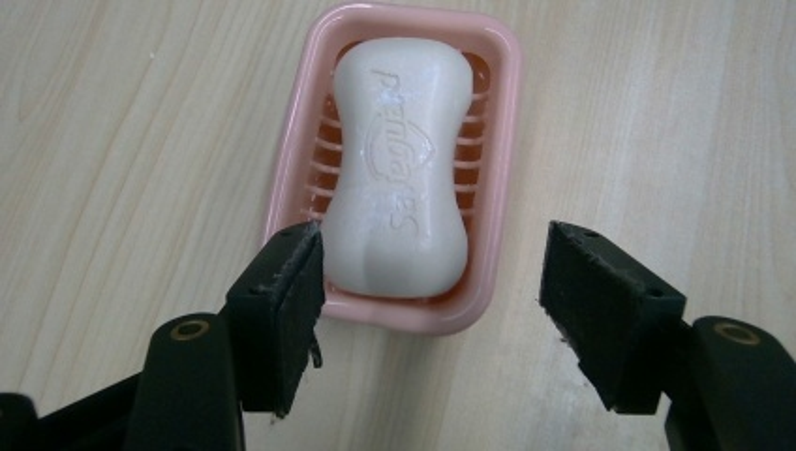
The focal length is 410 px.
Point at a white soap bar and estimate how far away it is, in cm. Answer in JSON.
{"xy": [393, 228], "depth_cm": 12.8}
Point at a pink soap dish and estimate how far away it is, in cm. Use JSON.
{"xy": [355, 23], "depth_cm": 16.1}
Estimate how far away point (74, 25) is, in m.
0.200
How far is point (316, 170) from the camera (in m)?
0.162
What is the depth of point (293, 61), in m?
0.189
